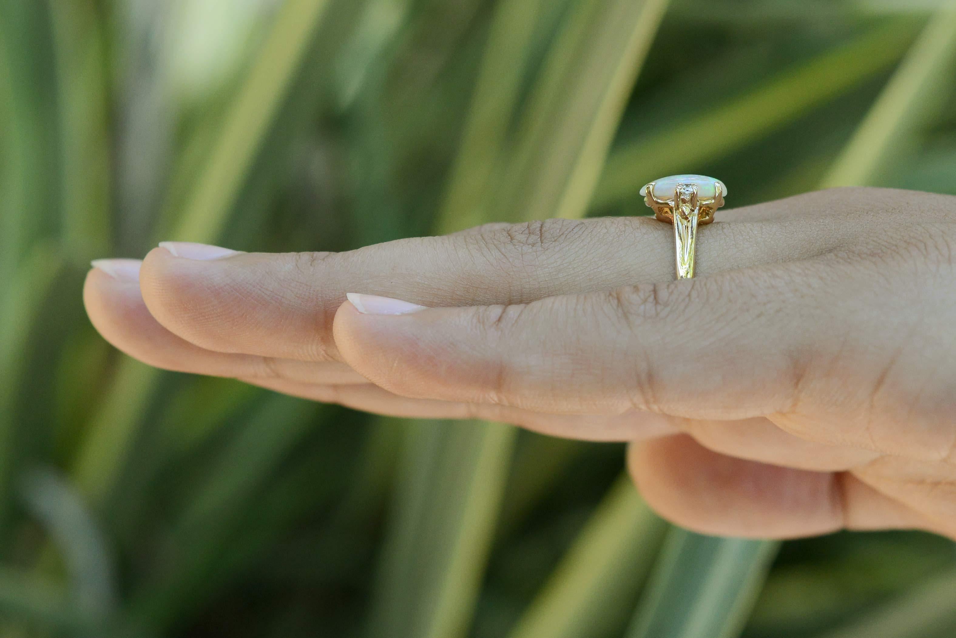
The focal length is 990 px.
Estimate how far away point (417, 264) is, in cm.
11.7
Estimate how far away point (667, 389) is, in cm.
10.7
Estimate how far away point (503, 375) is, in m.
0.108
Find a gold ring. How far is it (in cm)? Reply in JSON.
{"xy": [684, 210], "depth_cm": 12.4}
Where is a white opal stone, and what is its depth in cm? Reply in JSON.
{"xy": [674, 180], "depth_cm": 12.6}
